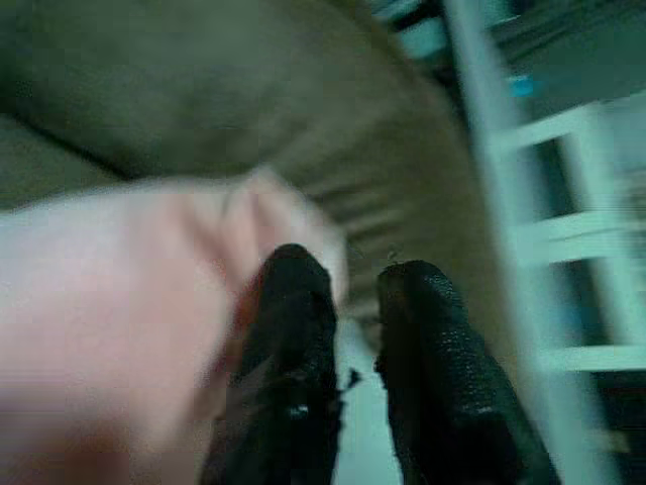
Prompt: Tell me the distance from the viewpoint to the spot at (141, 346).
Response: Depth: 85 mm.

Prompt: Kindly provide the distance between the spot at (614, 318) and the spot at (154, 395).
Response: Straight line: 1239 mm.

Prompt: how far away is the spot at (584, 162) from the camera in this shot
Response: Approximately 1075 mm.

Prompt: Can you estimate how far the spot at (208, 302) is from the spot at (91, 335)?
Response: Around 25 mm.

